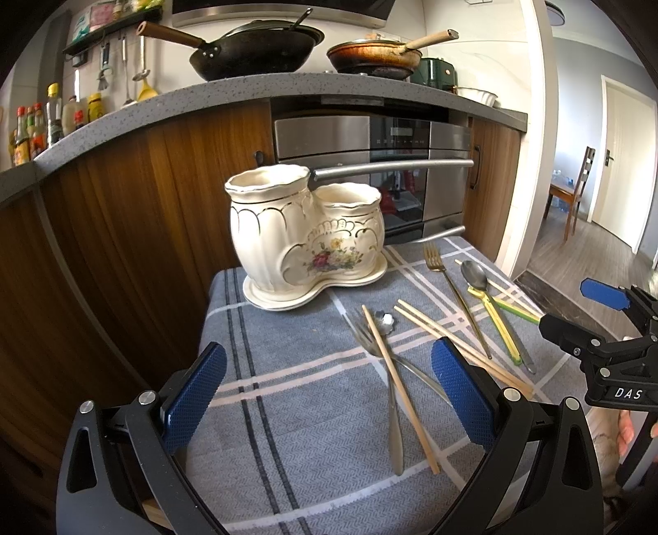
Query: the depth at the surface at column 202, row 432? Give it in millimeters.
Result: Roughly 164 millimeters.
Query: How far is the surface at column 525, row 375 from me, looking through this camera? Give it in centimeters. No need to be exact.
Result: Its depth is about 19 centimeters.
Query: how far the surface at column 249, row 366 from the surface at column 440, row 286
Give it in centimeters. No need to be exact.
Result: About 25 centimeters, straight-line.
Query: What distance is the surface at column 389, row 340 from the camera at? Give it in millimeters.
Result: Looks like 249 millimeters.
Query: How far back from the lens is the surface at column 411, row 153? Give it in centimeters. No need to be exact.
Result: I'd estimate 53 centimeters.
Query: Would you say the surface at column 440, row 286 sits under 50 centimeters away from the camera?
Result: yes
